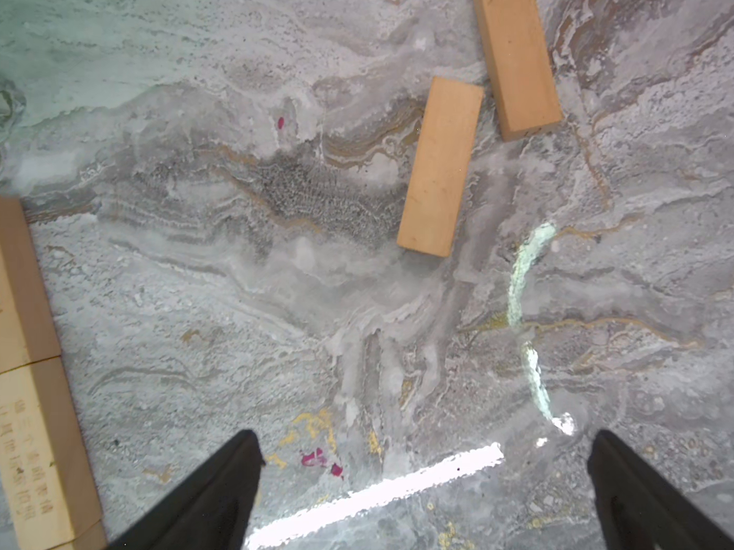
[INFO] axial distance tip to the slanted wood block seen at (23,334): 0.06m
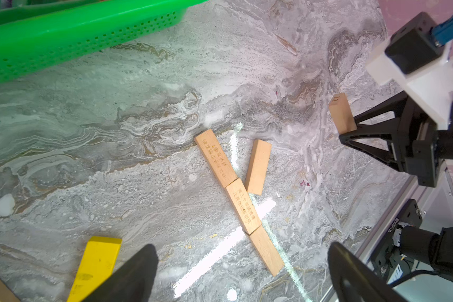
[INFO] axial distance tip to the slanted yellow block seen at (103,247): 0.06m
